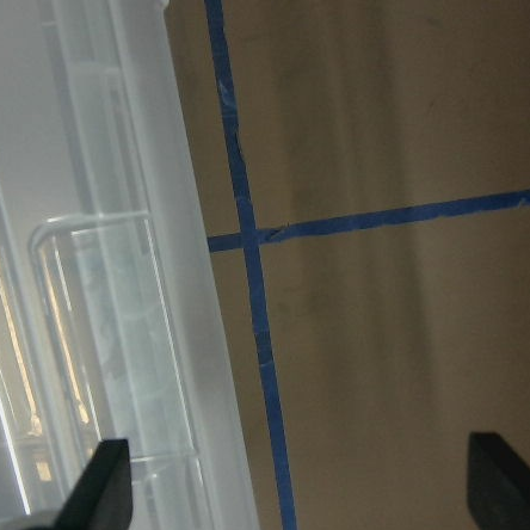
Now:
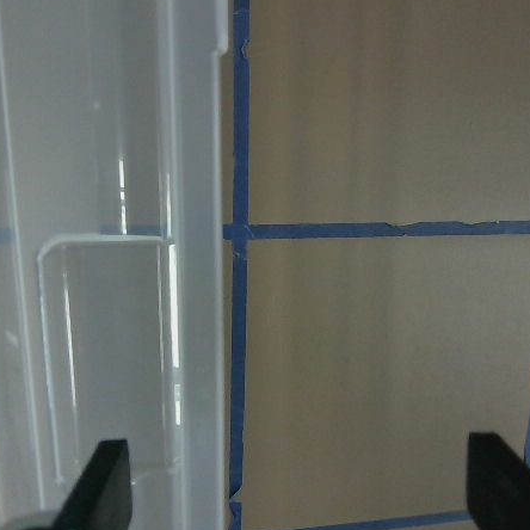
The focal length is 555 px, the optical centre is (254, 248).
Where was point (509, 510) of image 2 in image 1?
on the gripper
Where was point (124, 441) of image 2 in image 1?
on the gripper
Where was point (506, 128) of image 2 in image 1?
out of view
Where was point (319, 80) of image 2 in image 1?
out of view
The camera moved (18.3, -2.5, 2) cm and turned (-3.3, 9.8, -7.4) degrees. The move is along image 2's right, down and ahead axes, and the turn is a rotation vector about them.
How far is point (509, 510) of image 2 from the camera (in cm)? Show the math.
Match in image 1: it moves with the camera, so can't triangulate
Estimated depth ≈ 12.1 cm
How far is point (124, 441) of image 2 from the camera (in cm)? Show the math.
Match in image 1: it moves with the camera, so can't triangulate
Estimated depth ≈ 14.1 cm
